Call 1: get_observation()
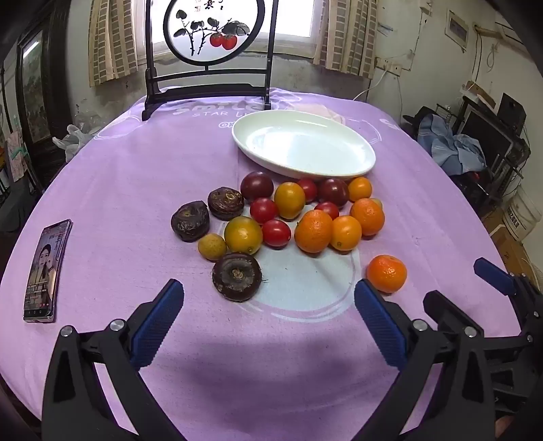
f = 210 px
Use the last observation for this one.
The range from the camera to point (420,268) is 20.7cm.
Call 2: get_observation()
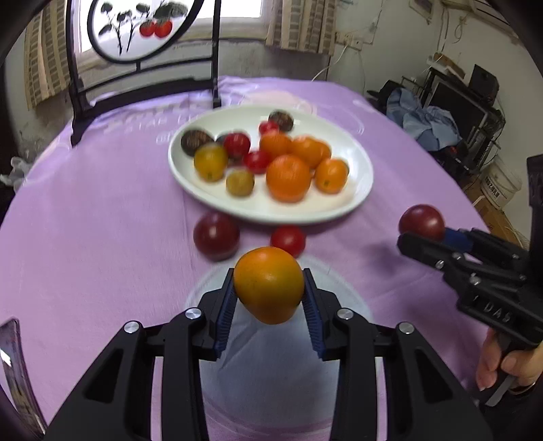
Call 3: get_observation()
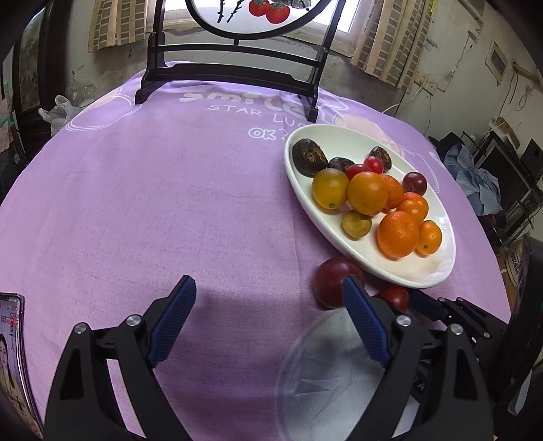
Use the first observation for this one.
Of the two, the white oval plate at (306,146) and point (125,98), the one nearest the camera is the white oval plate at (306,146).
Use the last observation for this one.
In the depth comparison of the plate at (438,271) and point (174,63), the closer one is the plate at (438,271).
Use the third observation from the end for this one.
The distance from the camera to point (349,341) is 15.4cm.
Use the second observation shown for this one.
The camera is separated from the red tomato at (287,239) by 16.9cm.
